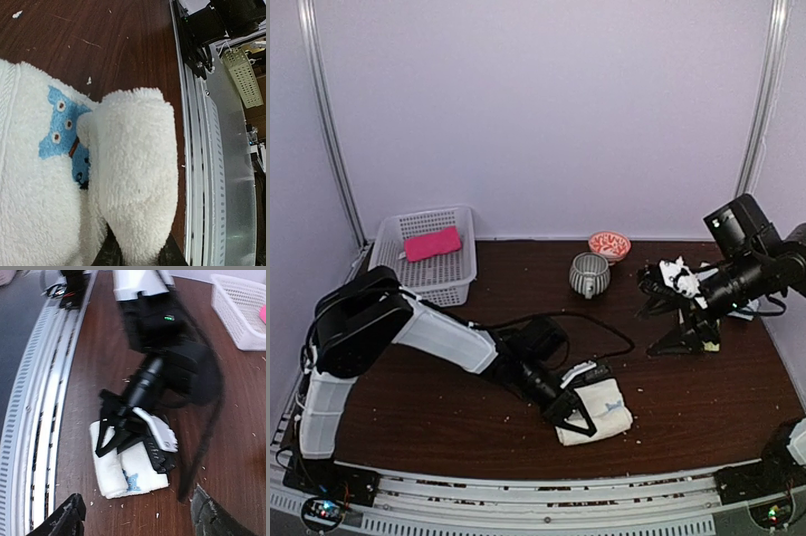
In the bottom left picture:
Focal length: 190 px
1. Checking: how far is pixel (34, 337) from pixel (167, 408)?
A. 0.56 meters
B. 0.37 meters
B. 0.37 meters
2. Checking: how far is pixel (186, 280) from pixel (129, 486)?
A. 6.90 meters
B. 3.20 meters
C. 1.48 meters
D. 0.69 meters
D. 0.69 meters
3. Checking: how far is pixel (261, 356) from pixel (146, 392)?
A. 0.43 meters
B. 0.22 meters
A. 0.43 meters
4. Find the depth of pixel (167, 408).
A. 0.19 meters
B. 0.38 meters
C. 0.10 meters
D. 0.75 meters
B. 0.38 meters
